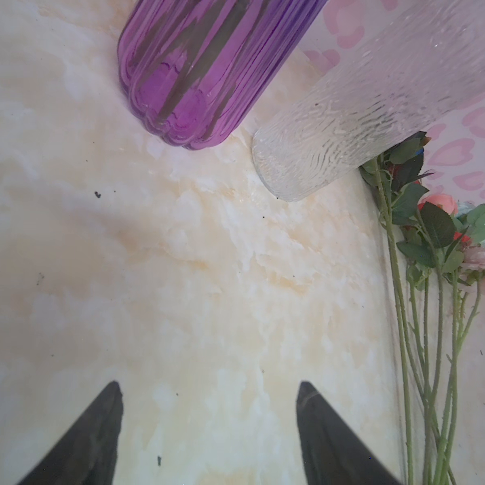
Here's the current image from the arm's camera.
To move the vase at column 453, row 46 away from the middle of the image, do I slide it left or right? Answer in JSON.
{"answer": "right"}

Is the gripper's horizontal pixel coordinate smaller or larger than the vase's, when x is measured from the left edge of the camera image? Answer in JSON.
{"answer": "smaller"}

